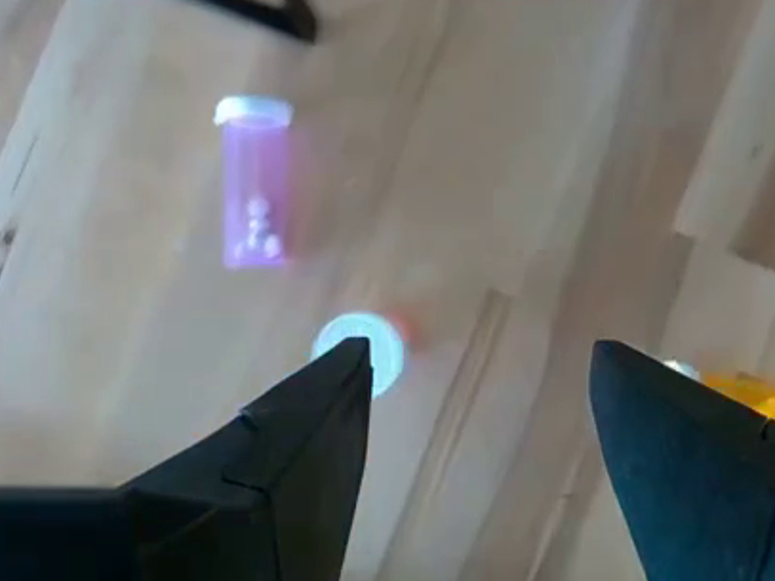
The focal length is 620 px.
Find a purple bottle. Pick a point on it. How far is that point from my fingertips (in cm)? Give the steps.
Where the fingertips would meet: at (493, 370), depth: about 11.0 cm
Purple bottle: at (252, 120), depth: about 25.2 cm
Ahead = object depth - fingertip depth = 25.2 - 11.0 = 14.2 cm
Right of the fingertips: about -8.5 cm
Down from the fingertips: about -7.7 cm
Distance = sqrt(ahead^2 + right^2 + down^2) = sqrt(14.2^2 + (-8.5)^2 + (-7.7)^2) = 18.3 cm
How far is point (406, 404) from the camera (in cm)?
25.4
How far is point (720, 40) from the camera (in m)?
0.24
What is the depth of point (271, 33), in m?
0.26
